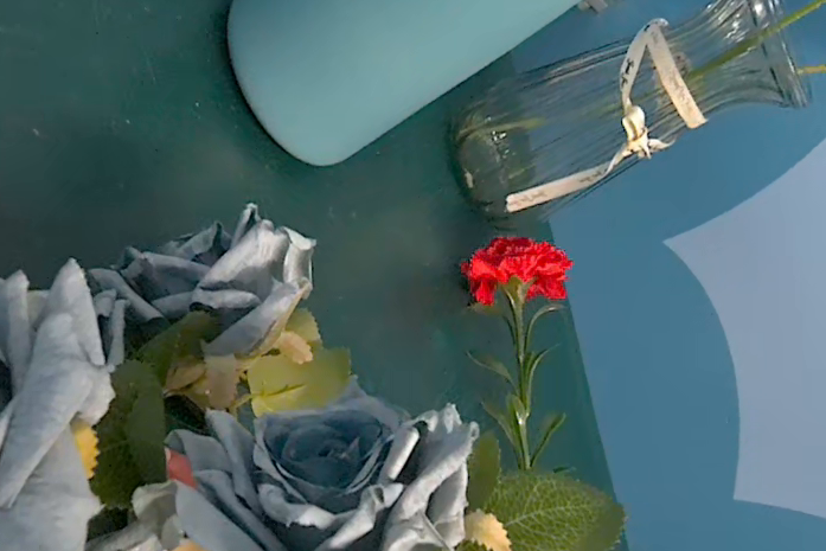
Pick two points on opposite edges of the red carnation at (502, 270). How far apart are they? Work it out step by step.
True size ≈ 6.8 cm
Edge pixels: (464, 273), (571, 265)
Apparent size = √((571 − 464)² + (273 − 265)²) = 107 px
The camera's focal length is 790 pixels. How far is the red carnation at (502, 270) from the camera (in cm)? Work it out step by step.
Distance from the camera = focal length × true size / apparent size = 790 × 6.8 / 107 = 50.2 cm
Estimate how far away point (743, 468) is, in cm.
63.2
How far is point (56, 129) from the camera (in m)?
0.31
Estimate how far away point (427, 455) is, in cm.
19.0
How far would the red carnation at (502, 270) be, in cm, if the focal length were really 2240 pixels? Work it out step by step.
Distance from the camera = focal length × true size / apparent size = 2240 × 6.8 / 107 = 142.4 cm
